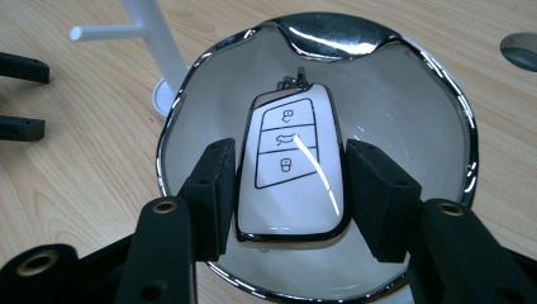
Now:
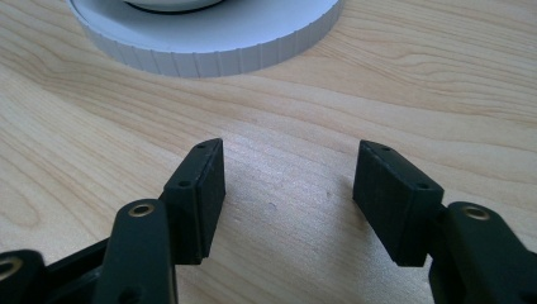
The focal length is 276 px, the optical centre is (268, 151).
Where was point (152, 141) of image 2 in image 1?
out of view
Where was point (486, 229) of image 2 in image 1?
on the gripper
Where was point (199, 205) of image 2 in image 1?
on the gripper
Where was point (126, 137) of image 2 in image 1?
out of view
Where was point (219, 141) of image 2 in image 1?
on the gripper
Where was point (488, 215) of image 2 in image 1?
on the gripper
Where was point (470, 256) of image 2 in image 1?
on the gripper
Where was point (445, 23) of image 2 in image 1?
out of view
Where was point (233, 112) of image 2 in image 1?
out of view
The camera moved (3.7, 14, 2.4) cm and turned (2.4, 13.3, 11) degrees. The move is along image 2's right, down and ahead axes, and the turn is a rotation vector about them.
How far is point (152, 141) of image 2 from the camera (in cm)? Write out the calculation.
In image 1: out of view, so can't triangulate
Depth by eye: about 12.0 cm
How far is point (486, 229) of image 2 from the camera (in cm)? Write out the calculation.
In image 1: it moves with the camera, so can't triangulate
Depth by eye: about 5.8 cm
